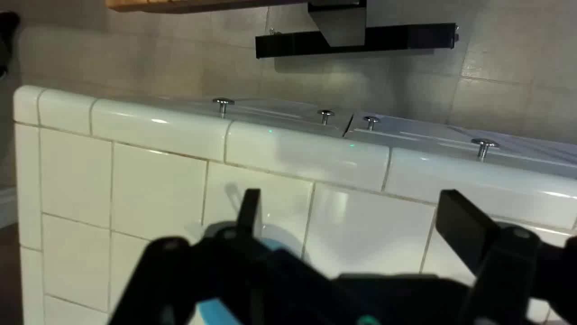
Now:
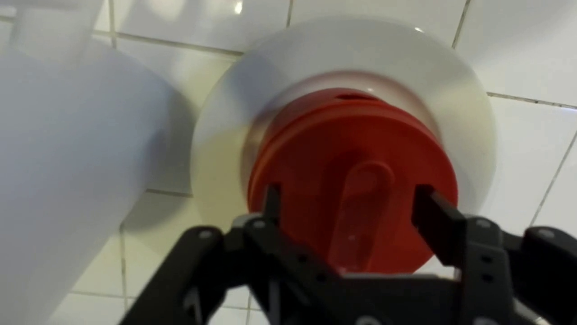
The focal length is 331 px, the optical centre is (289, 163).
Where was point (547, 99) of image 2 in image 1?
out of view
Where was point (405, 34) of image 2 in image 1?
out of view
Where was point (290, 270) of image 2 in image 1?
on the gripper
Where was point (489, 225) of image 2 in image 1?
on the gripper
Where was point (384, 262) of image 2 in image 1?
out of view
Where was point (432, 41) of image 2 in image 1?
out of view
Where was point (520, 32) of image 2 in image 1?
out of view
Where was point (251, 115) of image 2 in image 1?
out of view
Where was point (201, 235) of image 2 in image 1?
on the gripper
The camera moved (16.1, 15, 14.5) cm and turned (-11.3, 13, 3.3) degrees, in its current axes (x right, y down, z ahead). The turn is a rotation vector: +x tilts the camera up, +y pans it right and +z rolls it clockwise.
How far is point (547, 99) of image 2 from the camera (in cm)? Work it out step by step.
Same point in image 1: out of view, so can't triangulate
Depth: about 23.3 cm
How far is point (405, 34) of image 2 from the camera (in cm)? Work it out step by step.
Same point in image 1: out of view, so can't triangulate
Depth: about 20.0 cm
